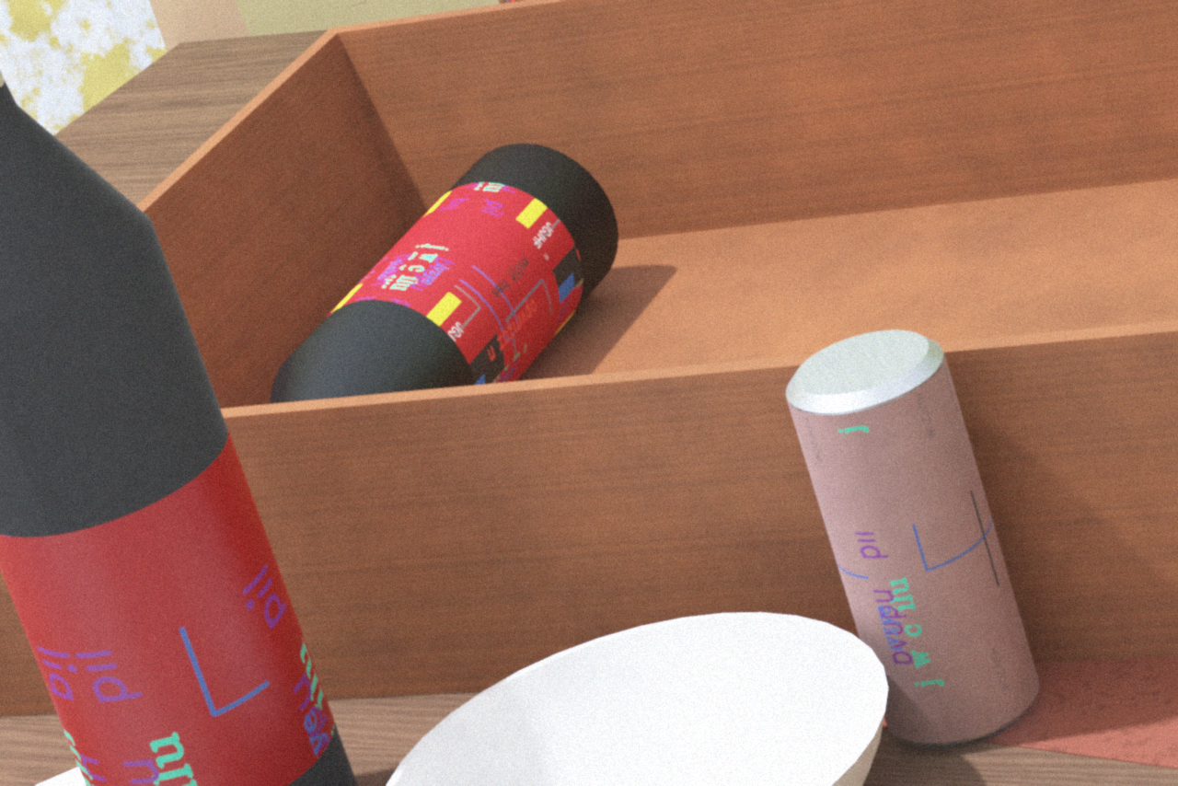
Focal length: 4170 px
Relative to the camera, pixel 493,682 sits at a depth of 1.52 m.
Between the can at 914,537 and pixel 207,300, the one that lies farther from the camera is pixel 207,300.
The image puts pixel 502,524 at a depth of 1.49 m.
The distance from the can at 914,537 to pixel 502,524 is 0.19 m.
